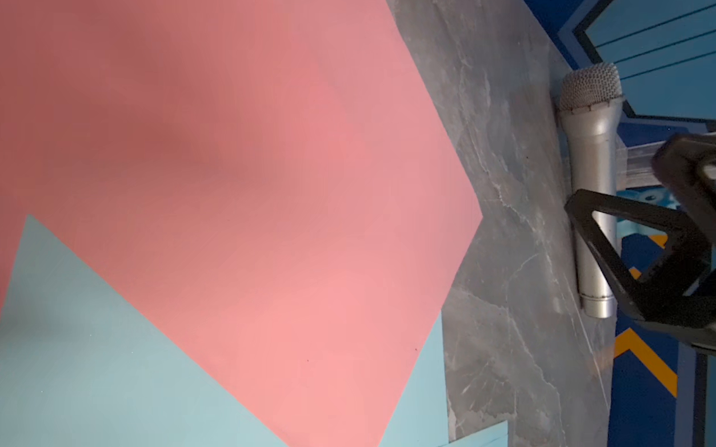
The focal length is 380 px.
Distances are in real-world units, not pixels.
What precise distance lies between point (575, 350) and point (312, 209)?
0.39 meters

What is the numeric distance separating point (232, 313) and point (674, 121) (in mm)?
644

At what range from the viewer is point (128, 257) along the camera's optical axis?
12.6 cm

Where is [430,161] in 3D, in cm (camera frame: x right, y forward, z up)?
(4.4, 27.2, 3.7)

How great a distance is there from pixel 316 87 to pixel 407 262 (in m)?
0.11

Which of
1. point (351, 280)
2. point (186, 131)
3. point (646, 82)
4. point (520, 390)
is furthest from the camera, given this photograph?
point (646, 82)

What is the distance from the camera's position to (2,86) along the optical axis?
102 mm

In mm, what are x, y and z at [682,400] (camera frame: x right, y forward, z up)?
(407, 575, -218)

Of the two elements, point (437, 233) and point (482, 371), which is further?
point (482, 371)

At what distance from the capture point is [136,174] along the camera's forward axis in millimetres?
131

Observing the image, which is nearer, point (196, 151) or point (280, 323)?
point (196, 151)

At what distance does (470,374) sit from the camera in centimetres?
30.0

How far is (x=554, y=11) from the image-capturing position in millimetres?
426

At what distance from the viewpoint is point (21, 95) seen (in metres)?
0.11

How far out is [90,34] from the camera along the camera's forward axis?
122 mm

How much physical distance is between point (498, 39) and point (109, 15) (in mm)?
300

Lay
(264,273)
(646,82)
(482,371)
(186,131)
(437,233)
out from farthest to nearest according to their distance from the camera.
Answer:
(646,82)
(482,371)
(437,233)
(264,273)
(186,131)

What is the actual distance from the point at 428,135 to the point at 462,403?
0.592ft

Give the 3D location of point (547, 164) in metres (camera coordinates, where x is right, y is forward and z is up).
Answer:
(0.173, 0.416, 0.050)

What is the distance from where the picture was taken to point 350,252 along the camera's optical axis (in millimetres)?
212

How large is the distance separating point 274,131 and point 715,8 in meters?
0.44

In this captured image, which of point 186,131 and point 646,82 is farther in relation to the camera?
point 646,82

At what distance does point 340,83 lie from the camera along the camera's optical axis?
0.21m
